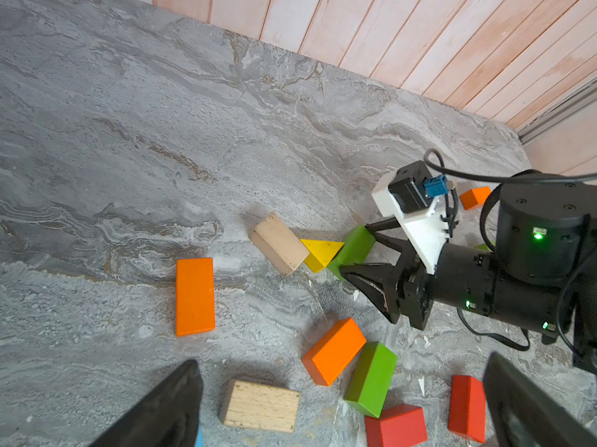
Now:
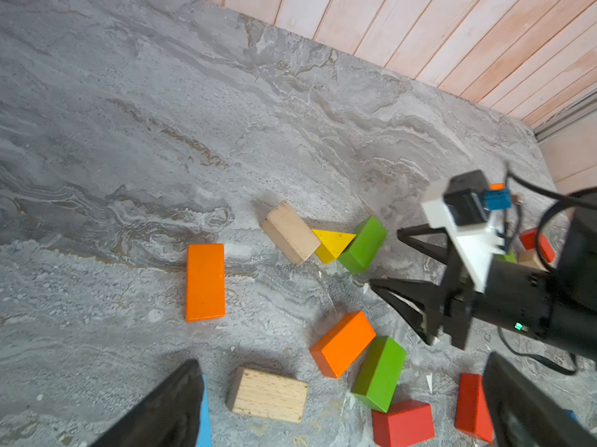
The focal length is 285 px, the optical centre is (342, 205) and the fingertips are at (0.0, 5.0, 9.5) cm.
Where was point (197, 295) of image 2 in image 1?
[186, 309]
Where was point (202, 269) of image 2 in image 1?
[191, 282]
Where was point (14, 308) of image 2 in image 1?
[2, 330]
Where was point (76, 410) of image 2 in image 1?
[66, 430]
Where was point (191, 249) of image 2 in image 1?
[180, 263]
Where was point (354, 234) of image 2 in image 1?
[342, 242]
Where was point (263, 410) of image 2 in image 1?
[254, 421]
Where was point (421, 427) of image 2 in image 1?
[414, 430]
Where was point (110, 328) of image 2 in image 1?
[100, 345]
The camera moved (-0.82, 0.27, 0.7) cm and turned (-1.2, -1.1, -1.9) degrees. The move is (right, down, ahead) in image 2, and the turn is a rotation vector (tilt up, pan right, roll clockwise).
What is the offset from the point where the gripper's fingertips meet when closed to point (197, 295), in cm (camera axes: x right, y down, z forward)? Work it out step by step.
Same point in image 1: (186, 309)
Lens distortion: small
Without the rotation = (186, 309) rotated by (1.2, 1.1, 1.9) degrees = (191, 296)
Parallax in x = 191 - 197 = -6 px, too small to triangulate
Depth by eye ≈ 23.3 cm
Right of the camera ≈ -11.9 cm
Down from the camera ≈ 6.9 cm
From the fingertips = (right, down, depth) - fingertips = (-11.9, 6.9, 23.3) - (0.0, 5.0, 9.5) = (-11.9, 1.9, 13.8) cm
Between the fingers? no
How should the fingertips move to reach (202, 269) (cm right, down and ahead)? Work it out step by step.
Same point in image 1: (191, 282)
Lens distortion: small
Without the rotation = (191, 282) rotated by (1.2, 1.1, 1.9) degrees = (196, 270)
Parallax in x = 196 - 202 = -6 px, too small to triangulate
Depth by eye ≈ 24.1 cm
Right of the camera ≈ -11.8 cm
Down from the camera ≈ 5.0 cm
From the fingertips = (right, down, depth) - fingertips = (-11.8, 5.0, 24.1) - (0.0, 5.0, 9.5) = (-11.8, 0.0, 14.6) cm
Between the fingers? no
